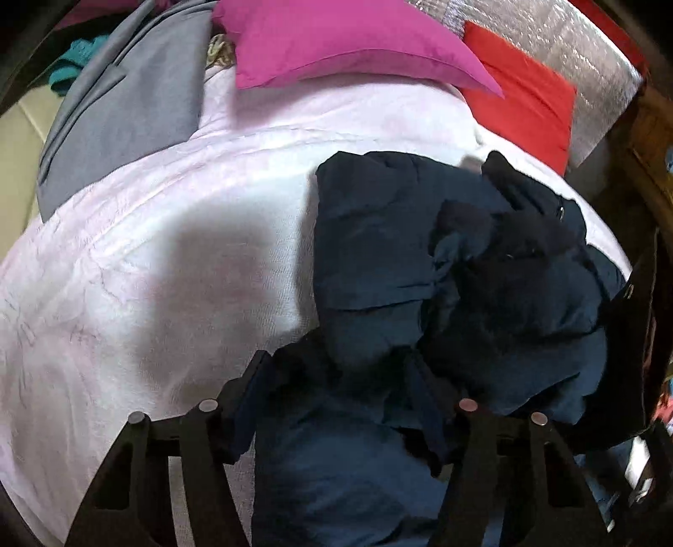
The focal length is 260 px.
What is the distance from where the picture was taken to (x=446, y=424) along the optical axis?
0.071m

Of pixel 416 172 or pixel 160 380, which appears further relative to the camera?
pixel 416 172

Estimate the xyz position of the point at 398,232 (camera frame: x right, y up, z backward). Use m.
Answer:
(0.043, 0.041, -0.177)

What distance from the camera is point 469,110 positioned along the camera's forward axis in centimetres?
35.2

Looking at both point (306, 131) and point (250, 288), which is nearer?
point (250, 288)

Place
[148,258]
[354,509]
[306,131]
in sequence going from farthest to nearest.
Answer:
[306,131] → [148,258] → [354,509]

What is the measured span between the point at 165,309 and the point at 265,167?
15.6 centimetres

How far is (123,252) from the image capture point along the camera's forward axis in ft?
0.534

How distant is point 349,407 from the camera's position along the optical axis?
13.3 cm

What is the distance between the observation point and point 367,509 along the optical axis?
4.25 inches

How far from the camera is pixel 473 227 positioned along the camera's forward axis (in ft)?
0.597

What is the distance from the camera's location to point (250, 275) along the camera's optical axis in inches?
6.88

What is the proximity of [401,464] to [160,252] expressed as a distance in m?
0.225

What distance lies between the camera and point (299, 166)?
0.232m

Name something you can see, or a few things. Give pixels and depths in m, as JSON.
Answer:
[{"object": "crumpled navy jacket", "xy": [442, 269], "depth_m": 0.171}, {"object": "pale pink blanket", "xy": [147, 261], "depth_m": 0.164}]

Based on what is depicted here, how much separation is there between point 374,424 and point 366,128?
0.333m

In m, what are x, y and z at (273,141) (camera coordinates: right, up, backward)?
(-0.073, 0.171, -0.256)

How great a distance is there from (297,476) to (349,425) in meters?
0.043
